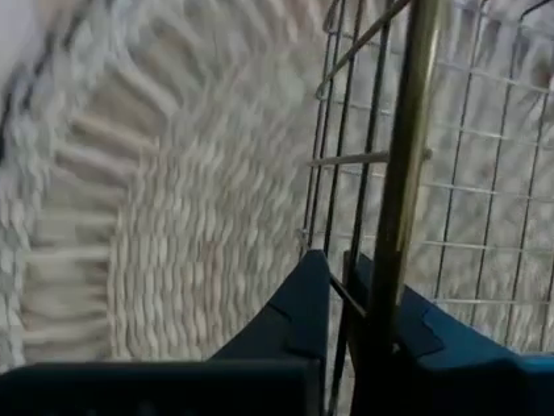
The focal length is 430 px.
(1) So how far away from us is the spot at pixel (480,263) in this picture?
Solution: That's 23.4 cm.
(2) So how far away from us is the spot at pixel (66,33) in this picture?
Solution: That's 19.1 cm.
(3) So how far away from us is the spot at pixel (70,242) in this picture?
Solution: That's 19.9 cm.
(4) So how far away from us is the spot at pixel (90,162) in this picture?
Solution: That's 19.5 cm.
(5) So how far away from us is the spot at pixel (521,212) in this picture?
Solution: That's 23.3 cm.
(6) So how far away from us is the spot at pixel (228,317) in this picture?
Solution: That's 21.5 cm.
